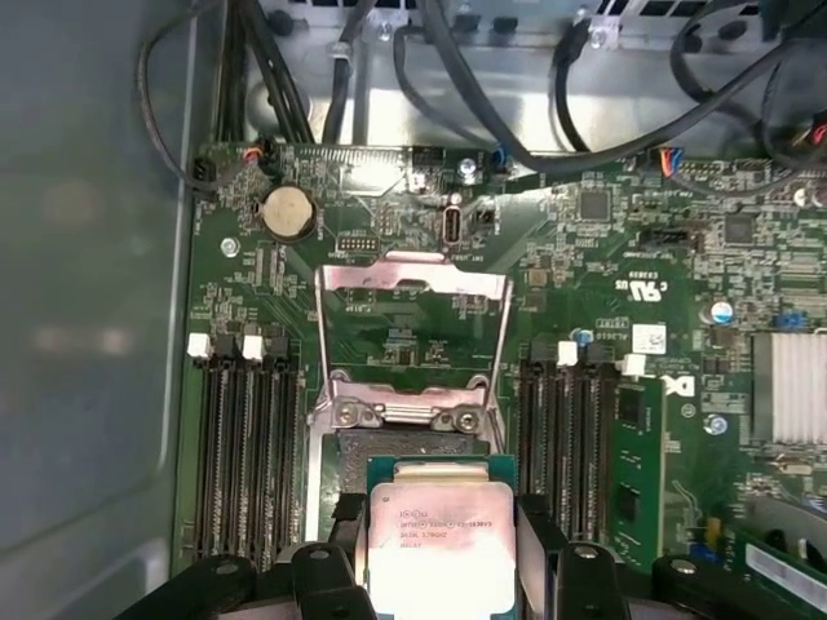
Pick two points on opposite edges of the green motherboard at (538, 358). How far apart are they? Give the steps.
Physical size ≈ 21.6 cm
Edge pixels: (193, 358), (753, 358)
Size in the image = 753 − 193 = 560 px
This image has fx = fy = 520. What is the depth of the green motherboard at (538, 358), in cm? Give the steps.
Depth = focal length × physical size / size in the image = 520 × 21.6 / 560 = 20.1 cm
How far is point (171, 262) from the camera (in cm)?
19.7
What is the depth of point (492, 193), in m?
0.21
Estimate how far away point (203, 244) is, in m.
0.21
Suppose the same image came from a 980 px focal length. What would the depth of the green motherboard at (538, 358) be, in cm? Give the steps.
Depth = focal length × physical size / size in the image = 980 × 21.6 / 560 = 37.8 cm
